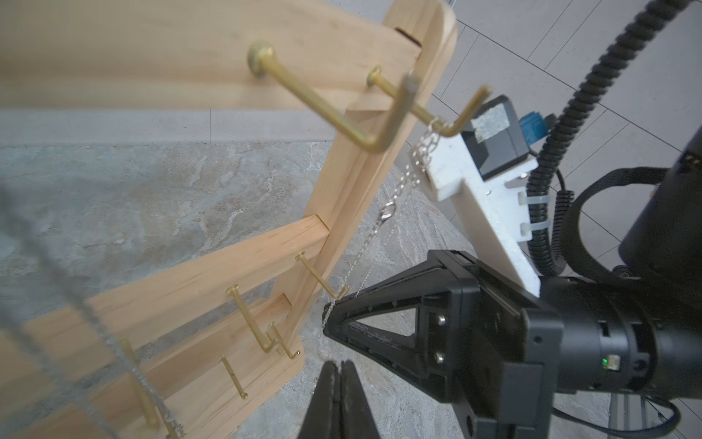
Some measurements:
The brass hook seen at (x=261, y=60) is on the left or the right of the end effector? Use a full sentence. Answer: With respect to the fingers, the brass hook seen at (x=261, y=60) is located on the left.
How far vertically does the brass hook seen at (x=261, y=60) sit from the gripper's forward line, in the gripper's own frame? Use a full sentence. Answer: In the tool frame, the brass hook seen at (x=261, y=60)'s up/down displacement from the approach line is 9.4 cm up.
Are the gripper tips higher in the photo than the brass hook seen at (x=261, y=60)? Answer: No.
